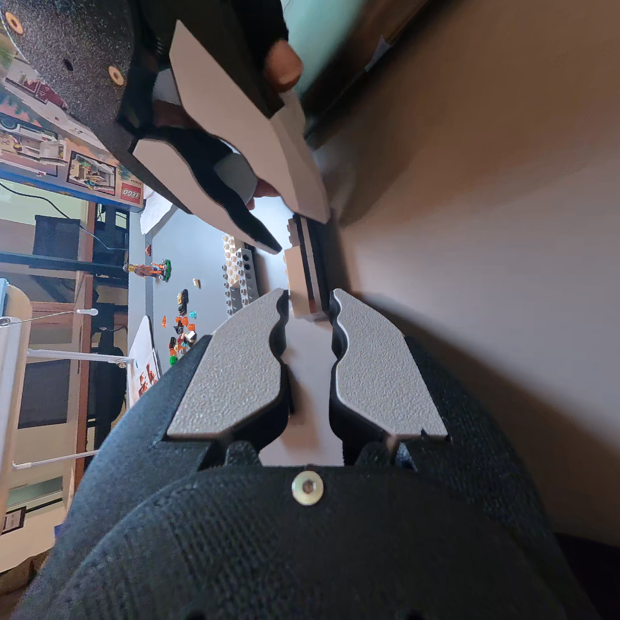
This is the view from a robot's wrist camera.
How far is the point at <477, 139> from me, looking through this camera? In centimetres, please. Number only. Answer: 10
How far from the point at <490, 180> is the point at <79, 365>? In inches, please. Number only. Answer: 74
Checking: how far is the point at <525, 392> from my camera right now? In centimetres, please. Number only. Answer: 9
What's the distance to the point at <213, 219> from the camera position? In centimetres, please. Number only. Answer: 15
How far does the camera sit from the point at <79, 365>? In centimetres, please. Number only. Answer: 140
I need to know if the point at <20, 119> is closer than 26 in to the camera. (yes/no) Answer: Yes
